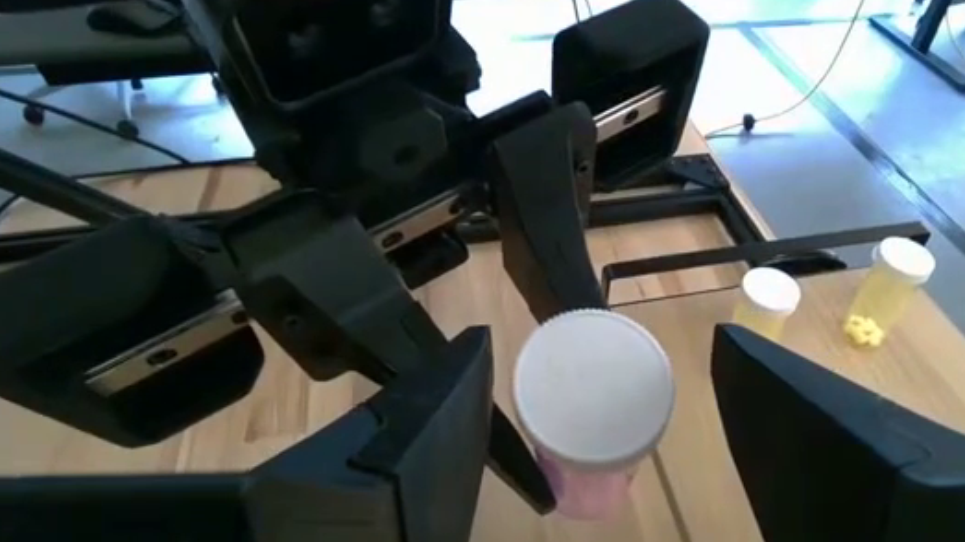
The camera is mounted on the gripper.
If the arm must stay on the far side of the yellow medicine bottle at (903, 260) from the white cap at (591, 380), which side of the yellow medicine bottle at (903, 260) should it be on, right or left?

right

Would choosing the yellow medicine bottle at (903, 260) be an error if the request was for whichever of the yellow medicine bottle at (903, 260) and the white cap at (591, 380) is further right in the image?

no

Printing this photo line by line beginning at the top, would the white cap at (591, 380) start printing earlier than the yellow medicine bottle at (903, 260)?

no

